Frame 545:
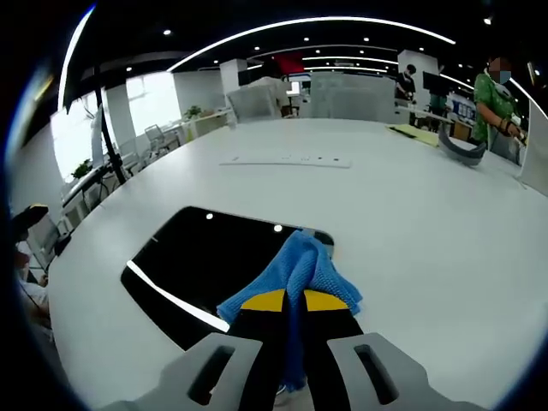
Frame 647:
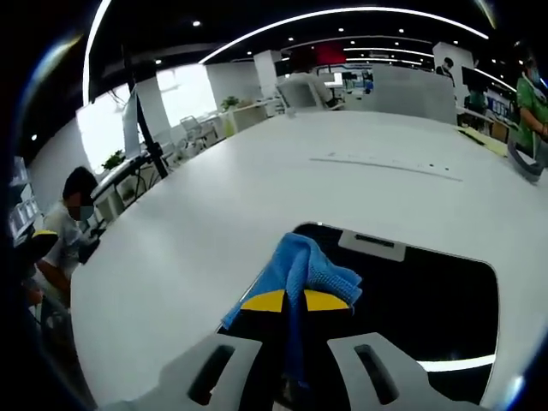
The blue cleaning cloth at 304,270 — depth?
~4.7 inches
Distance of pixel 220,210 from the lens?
~10.1 inches
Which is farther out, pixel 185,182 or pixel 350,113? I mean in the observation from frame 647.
pixel 350,113
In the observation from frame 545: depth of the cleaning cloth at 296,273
~4.6 inches
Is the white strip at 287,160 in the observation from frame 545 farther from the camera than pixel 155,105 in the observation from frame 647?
no
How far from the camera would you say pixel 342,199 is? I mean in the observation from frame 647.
~8.7 inches
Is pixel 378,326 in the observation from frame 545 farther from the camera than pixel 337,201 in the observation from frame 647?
no
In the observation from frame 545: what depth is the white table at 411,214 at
~7.5 inches
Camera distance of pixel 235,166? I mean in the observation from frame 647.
~15.4 inches
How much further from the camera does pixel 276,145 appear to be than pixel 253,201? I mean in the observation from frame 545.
~8.6 inches
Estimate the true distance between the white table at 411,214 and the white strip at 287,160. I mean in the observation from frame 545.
~10.2 inches
